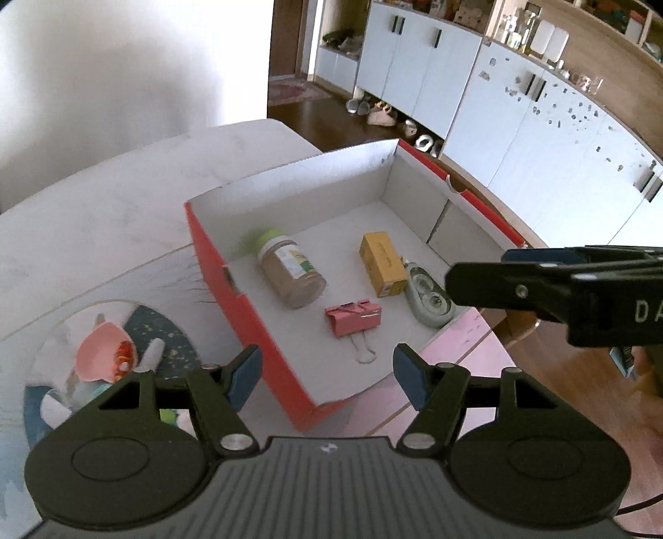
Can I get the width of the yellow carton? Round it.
0.04 m
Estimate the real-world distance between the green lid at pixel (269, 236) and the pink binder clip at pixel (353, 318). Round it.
0.12 m
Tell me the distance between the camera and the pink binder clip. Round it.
0.30 m
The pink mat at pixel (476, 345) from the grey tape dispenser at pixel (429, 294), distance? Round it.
0.09 m
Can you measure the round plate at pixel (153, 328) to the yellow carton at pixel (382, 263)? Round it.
0.26 m
